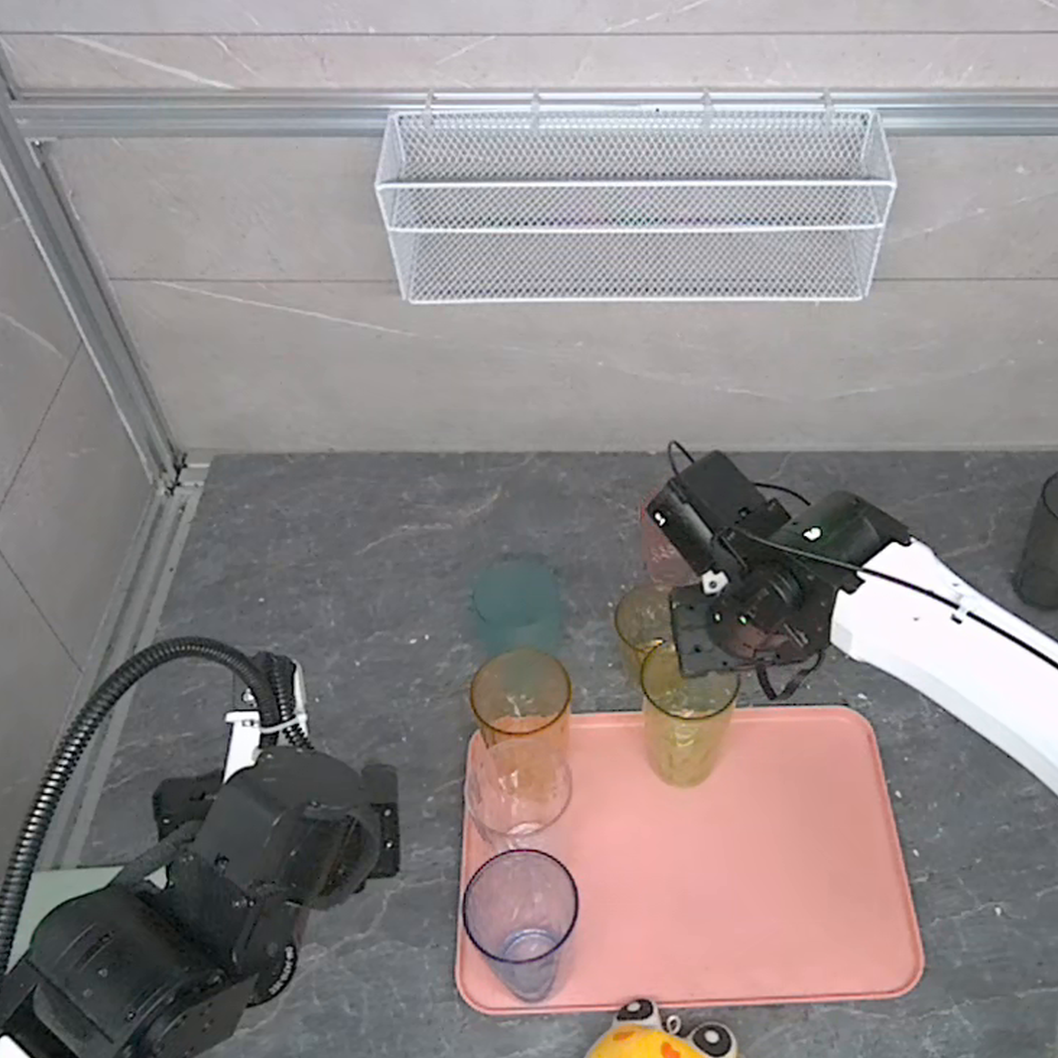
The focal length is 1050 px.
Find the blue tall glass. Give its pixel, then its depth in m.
(523, 914), 0.795 m
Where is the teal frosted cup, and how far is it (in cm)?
(503, 596), 97.7 cm
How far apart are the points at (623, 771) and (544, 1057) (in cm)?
25.0
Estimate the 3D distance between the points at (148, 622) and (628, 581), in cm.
50.6
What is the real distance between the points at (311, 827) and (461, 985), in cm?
40.4
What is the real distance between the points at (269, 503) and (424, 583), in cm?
22.1
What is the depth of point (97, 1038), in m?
0.433
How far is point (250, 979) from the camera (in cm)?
48.4
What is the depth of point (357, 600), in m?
1.106
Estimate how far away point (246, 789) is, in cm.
48.9
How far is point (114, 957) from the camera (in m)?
0.450
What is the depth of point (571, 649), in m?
1.066
